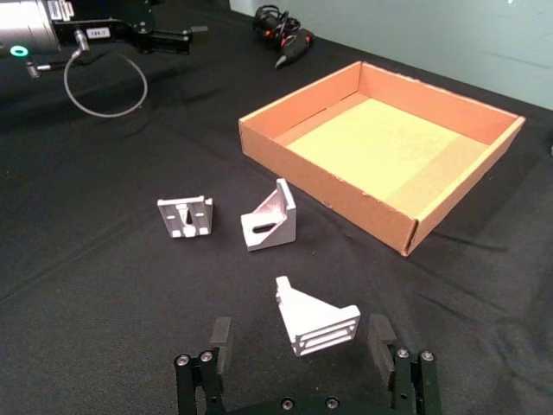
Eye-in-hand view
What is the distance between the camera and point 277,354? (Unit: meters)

0.214 m

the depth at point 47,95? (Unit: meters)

0.470 m

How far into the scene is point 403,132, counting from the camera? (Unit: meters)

0.383 m

